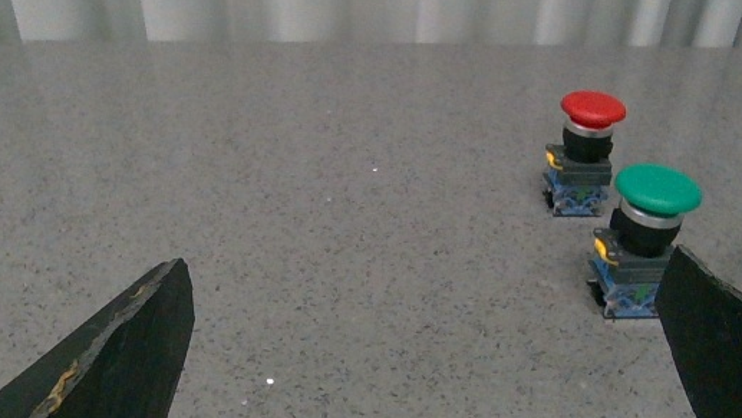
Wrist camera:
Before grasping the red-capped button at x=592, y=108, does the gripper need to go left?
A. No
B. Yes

A.

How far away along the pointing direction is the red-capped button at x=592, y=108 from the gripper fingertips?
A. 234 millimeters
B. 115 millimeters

A.

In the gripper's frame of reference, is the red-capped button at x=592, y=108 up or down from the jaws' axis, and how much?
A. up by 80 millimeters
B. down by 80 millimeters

B.

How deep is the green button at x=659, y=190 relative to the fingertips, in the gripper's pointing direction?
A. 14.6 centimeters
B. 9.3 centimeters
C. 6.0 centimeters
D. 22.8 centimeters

A.

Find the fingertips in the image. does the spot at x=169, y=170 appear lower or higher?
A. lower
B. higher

B.

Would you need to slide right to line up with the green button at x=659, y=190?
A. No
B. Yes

B.

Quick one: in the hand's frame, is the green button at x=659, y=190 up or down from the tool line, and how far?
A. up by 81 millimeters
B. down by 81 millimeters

B.

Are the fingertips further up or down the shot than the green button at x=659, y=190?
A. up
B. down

B.

